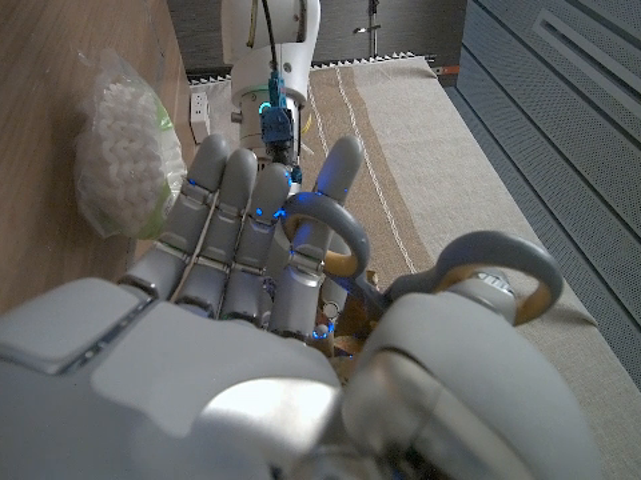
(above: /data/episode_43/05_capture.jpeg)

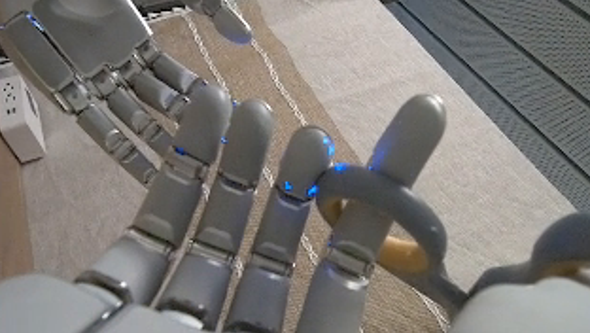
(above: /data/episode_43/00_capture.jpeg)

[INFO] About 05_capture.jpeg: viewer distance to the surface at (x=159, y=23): 64.7 cm
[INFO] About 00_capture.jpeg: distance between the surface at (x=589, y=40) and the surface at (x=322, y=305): 157.1 cm
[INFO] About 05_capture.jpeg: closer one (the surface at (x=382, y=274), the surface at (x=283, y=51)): the surface at (x=283, y=51)
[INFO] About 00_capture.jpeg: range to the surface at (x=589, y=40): 133.4 cm
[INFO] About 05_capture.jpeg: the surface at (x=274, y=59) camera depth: 25.4 cm
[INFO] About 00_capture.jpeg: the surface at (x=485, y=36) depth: 171.5 cm
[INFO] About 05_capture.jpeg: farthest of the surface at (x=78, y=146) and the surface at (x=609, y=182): the surface at (x=609, y=182)
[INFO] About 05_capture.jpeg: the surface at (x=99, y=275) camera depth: 29.0 cm
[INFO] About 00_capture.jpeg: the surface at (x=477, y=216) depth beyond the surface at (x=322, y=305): 55.9 cm
